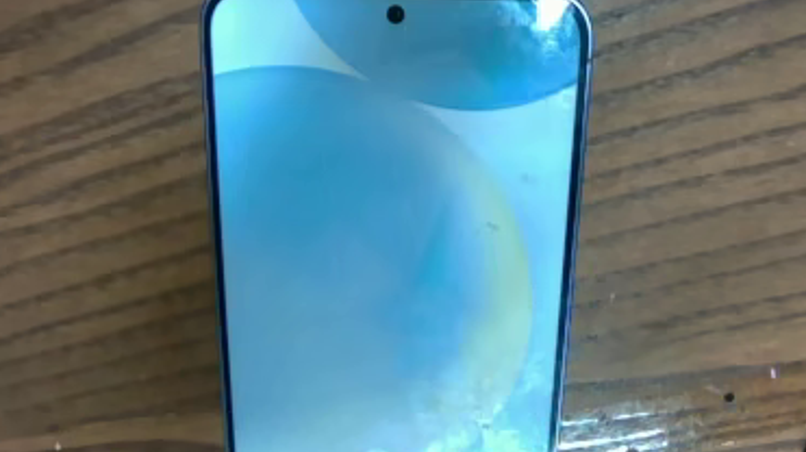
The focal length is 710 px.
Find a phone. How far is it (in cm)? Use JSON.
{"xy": [398, 92], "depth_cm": 13.7}
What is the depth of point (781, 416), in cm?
16.8
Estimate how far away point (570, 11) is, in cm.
13.3
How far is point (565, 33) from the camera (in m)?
0.134
